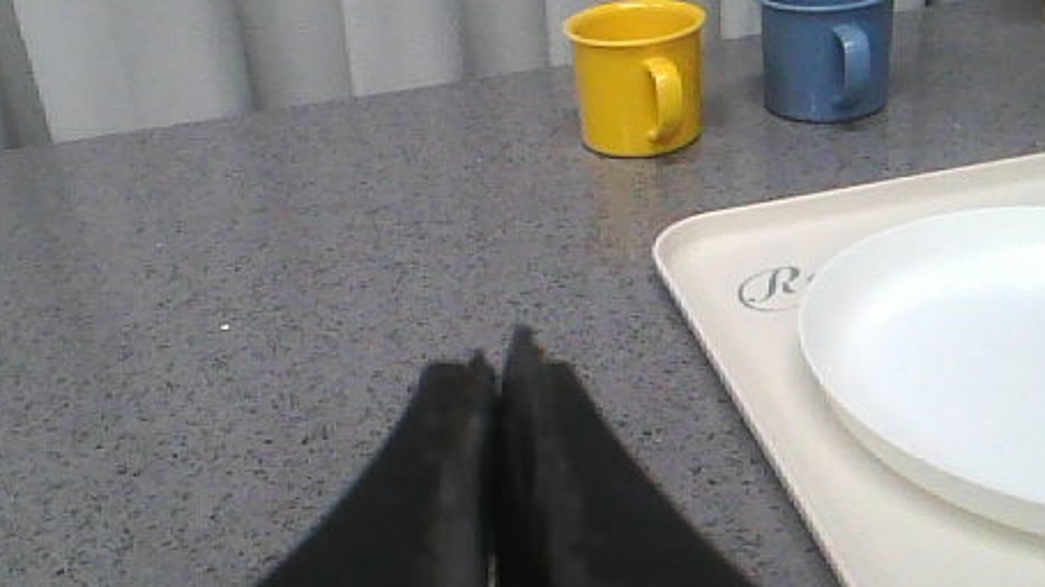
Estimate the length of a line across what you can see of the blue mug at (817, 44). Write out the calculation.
Real span ≈ 6.8 cm
Edge pixels: (763, 44), (889, 44)
Span in pixels = 889 - 763 = 126 px
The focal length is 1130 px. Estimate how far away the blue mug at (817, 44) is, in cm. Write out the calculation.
Depth = focal length · real span / span in pixels = 1130 · 6.8 / 126 = 61.0 cm
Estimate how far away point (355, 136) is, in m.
0.70
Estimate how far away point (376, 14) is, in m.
0.75
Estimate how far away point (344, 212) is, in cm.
59.9
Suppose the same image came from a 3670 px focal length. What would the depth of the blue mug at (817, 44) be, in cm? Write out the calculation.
Depth = focal length · real span / span in pixels = 3670 · 6.8 / 126 = 198.1 cm
